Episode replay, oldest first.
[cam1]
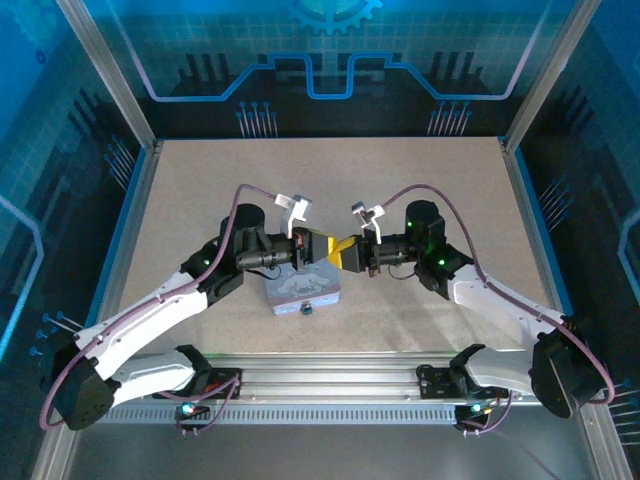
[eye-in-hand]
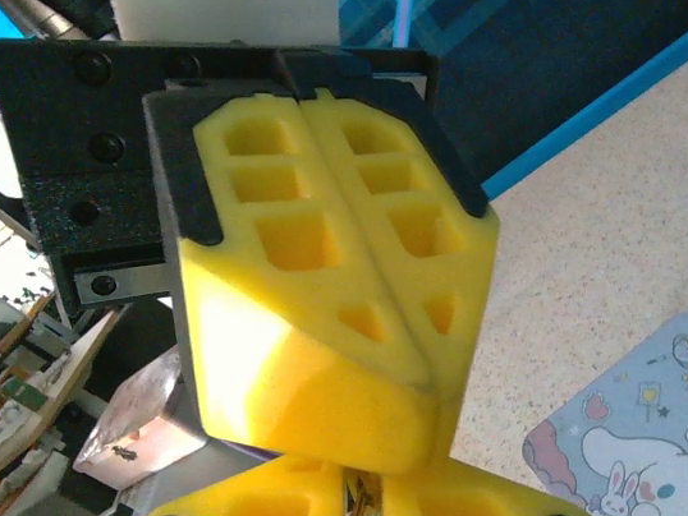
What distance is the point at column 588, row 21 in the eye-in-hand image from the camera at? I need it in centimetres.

About 62.6 cm

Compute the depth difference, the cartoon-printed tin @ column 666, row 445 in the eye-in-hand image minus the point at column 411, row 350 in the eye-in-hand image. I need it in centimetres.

About 17.3 cm

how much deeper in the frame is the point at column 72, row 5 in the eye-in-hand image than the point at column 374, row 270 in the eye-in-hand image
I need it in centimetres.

About 8.4 cm

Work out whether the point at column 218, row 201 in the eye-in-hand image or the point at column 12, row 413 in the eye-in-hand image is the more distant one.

The point at column 12, row 413 in the eye-in-hand image

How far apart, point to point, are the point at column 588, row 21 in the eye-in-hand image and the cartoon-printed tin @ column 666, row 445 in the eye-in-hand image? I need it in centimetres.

About 57.2 cm

